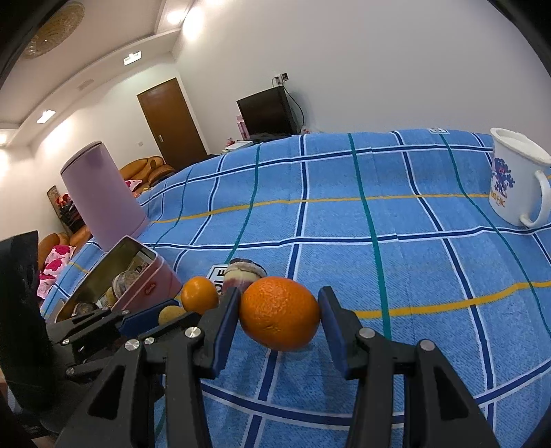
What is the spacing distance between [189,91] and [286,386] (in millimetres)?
4430

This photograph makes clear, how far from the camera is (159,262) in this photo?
192mm

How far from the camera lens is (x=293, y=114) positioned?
160.5 cm

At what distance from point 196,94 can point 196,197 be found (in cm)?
376.8

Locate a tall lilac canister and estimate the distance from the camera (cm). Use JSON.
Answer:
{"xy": [103, 200], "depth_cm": 30.4}

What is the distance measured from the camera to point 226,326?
0.087 meters

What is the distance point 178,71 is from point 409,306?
15.897 feet

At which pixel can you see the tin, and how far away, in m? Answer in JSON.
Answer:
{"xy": [152, 279], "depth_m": 0.183}

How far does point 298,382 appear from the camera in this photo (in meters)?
0.111

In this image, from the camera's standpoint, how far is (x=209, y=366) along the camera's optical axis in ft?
0.204

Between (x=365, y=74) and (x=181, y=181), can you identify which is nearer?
(x=181, y=181)

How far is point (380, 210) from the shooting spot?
0.220 metres

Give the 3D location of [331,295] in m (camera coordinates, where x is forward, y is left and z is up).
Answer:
(0.107, -0.028, -0.031)

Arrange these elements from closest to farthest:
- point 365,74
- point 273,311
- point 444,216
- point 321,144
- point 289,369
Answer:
point 273,311 → point 289,369 → point 444,216 → point 321,144 → point 365,74

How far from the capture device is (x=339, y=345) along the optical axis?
7.4cm

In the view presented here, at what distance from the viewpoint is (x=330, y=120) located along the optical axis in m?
1.377

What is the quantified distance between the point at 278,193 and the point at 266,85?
190.3 centimetres

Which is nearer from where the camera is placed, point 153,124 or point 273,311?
point 273,311

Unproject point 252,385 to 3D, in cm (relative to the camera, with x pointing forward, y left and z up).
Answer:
(11.5, 1.7, -9.8)
